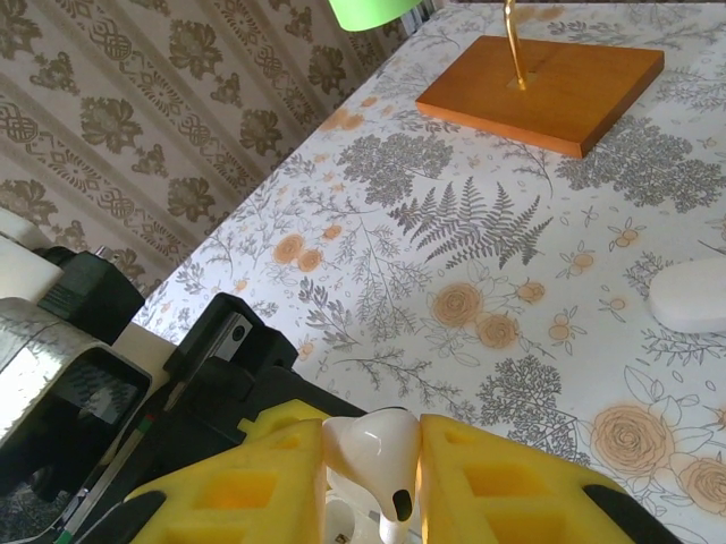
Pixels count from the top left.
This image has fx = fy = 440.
Operator: Okay, the point at (172,286) versus the point at (450,415): which one's closer to the camera? Answer in a sentence.
Robot: The point at (172,286) and the point at (450,415) differ in depth, and the closer of them is the point at (450,415).
Operator: How far into the scene is the point at (456,219), counting from the camera in centimeters? Answer in a sentence.
Robot: Seen from the camera, the point at (456,219) lies at a depth of 40.6 cm.
Operator: More than 120 cm between the camera and the point at (87,68)?
Robot: No
Operator: Tell me whether the point at (621,314) is closer to the camera than the point at (254,232).
Robot: Yes
Operator: From where this photo was taken, how far away is the point at (231,430) in centimeters? Answer in a sentence.
Robot: Seen from the camera, the point at (231,430) lies at a depth of 13.0 cm.
Operator: Give me the direct distance from the point at (254,232) to the point at (621,314). Measure in centimeters. Answer in a sentence.
Robot: The straight-line distance between the point at (254,232) and the point at (621,314) is 40.3 cm.
